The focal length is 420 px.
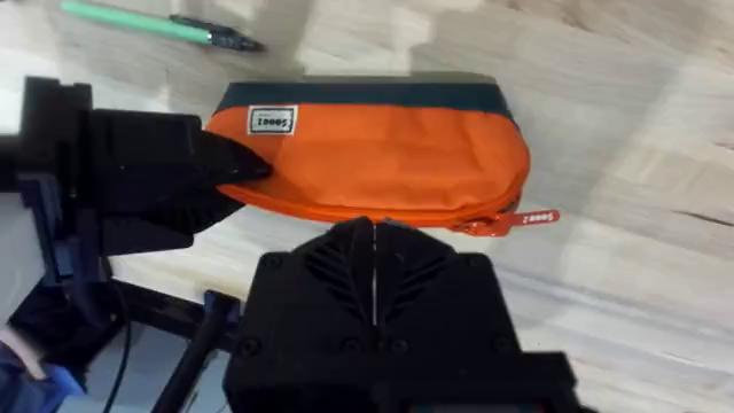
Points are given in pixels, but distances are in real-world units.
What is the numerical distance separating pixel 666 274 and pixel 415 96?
282mm

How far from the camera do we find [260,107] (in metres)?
0.293

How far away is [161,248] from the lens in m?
0.264

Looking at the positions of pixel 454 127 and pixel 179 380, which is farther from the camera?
pixel 179 380

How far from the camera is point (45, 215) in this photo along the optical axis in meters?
0.198

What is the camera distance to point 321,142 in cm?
27.9

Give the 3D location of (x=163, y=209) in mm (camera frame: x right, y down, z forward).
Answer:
(-124, 5, 250)

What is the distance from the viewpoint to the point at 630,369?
469mm

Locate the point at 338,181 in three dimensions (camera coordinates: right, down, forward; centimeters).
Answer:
(-2.1, -1.2, 26.7)

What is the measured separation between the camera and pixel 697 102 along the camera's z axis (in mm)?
271

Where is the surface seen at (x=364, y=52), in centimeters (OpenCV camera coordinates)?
(-0.5, -10.3, 29.2)

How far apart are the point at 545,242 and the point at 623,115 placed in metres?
0.131

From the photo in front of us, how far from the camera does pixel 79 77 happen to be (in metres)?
0.352

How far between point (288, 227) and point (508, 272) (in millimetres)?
222

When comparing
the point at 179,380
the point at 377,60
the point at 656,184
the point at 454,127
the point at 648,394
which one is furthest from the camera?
the point at 648,394

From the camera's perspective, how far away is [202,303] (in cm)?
55.4

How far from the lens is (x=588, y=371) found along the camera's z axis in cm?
48.4

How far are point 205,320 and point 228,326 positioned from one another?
0.037 metres

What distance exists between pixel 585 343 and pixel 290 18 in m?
0.435

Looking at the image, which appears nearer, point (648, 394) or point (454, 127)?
point (454, 127)

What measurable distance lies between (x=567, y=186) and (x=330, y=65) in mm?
205

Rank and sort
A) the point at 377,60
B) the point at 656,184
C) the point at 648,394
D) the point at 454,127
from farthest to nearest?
the point at 648,394 → the point at 656,184 → the point at 377,60 → the point at 454,127
